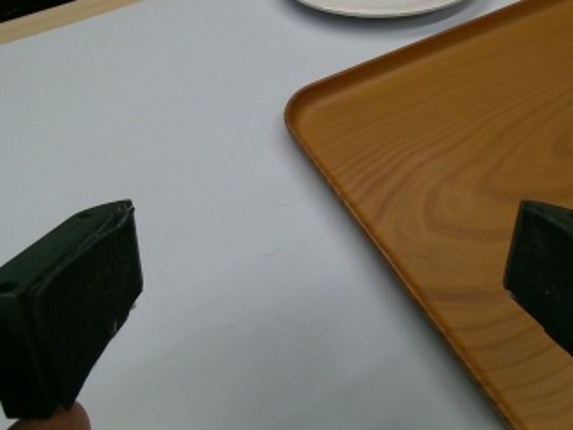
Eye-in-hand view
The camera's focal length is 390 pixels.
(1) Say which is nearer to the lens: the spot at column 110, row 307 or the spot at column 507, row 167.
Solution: the spot at column 110, row 307
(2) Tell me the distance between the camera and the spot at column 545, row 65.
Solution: 10.6 inches
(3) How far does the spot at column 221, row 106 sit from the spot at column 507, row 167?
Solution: 7.7 inches
